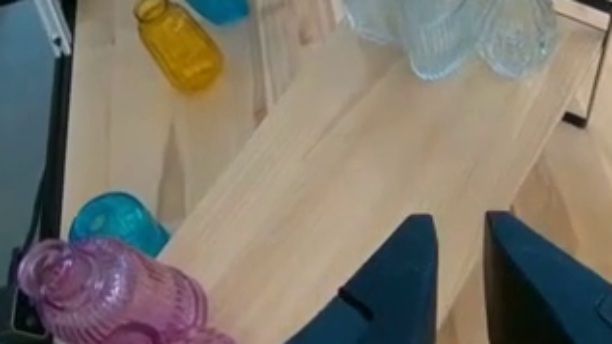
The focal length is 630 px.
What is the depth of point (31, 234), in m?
0.618
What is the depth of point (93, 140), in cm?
68.1
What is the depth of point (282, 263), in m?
0.431
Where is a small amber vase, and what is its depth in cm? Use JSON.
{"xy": [182, 47], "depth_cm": 64.6}
